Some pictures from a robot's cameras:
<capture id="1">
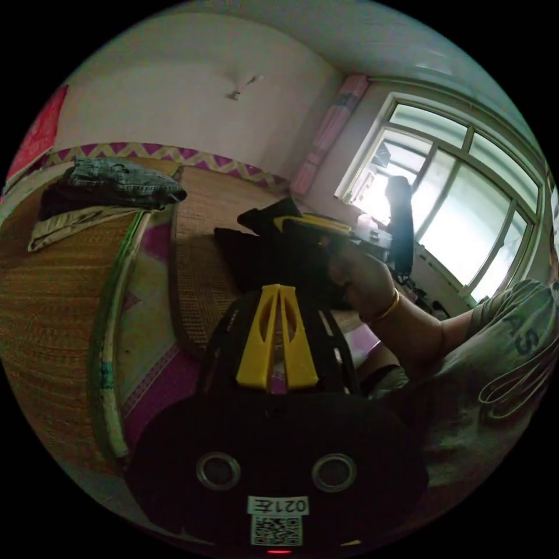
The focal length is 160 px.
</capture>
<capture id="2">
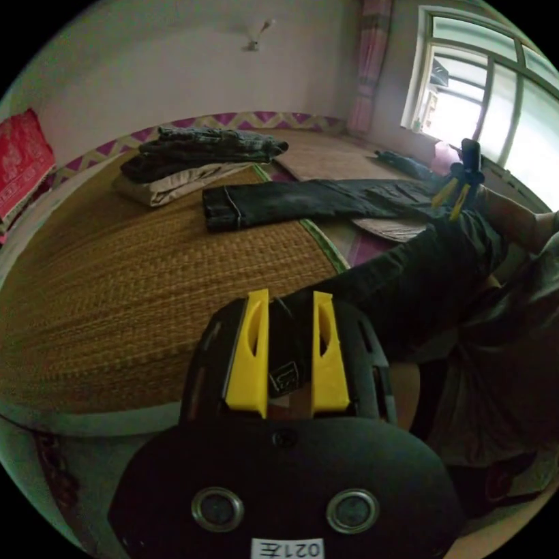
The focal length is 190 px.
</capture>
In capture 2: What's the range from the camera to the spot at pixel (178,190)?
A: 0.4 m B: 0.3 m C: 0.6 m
A
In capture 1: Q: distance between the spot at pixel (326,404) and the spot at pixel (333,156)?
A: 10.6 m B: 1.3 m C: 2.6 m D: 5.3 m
C
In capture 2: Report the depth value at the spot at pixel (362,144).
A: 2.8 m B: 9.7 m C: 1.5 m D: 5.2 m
C
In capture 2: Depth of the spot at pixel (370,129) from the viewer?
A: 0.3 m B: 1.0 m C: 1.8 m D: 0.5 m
C
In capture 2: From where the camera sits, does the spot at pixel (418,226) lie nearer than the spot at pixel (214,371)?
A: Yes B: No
B
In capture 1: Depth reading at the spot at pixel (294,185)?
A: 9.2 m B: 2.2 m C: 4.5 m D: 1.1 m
B
